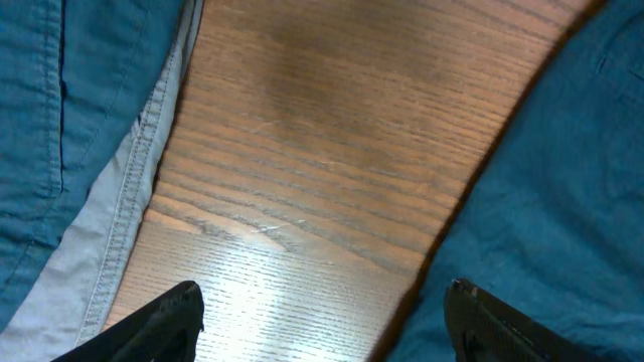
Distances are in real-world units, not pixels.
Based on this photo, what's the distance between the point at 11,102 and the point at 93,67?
4.2 cm

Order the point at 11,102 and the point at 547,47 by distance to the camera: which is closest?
the point at 11,102

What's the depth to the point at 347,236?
24.0 cm

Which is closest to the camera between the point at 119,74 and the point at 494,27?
the point at 119,74

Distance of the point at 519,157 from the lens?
24.1 cm

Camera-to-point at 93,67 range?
17.6 cm

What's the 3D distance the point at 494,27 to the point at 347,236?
18.5 cm

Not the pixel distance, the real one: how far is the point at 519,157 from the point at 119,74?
27.0 cm

